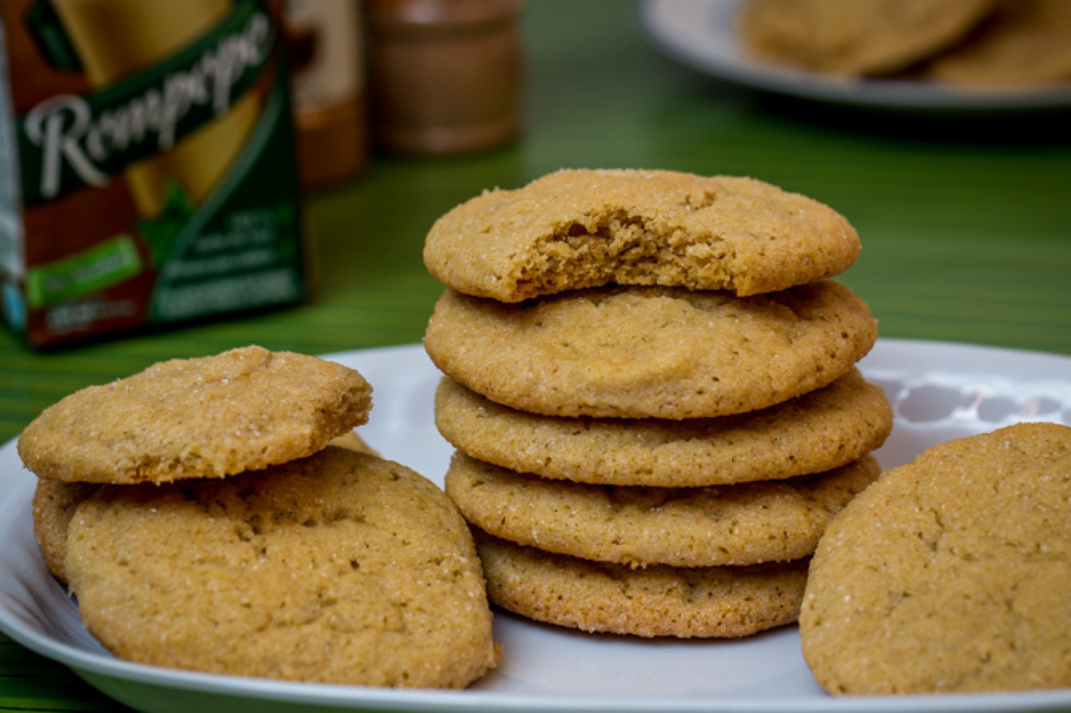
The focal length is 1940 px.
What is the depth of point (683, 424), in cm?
32.2
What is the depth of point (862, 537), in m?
0.31
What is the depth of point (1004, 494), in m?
0.32
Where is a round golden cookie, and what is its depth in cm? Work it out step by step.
Pixel: (672, 442)
Edges: (451, 442), (886, 435)
Apparent span = √((886 - 451)² + (442 - 435)²) = 435 px
True span ≈ 7.2 cm
Distance = focal length · true span / apparent span = 1940 · 7.2 / 435 = 32.1 cm
